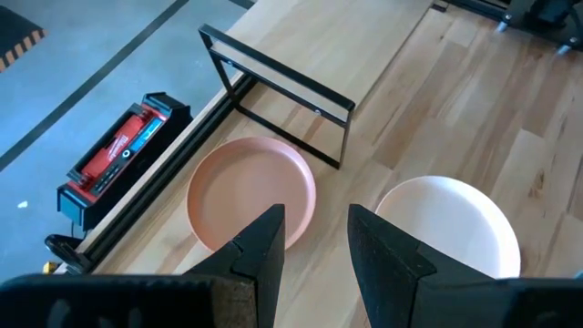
closest between the spot at pixel (316, 124) and the spot at pixel (112, 66) = the spot at pixel (316, 124)
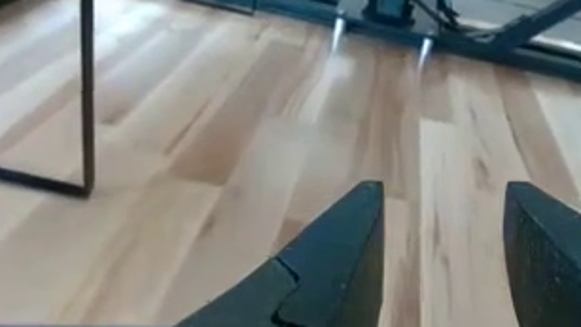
closest between the spot at pixel (265, 250) and the spot at pixel (55, 114) = the spot at pixel (265, 250)
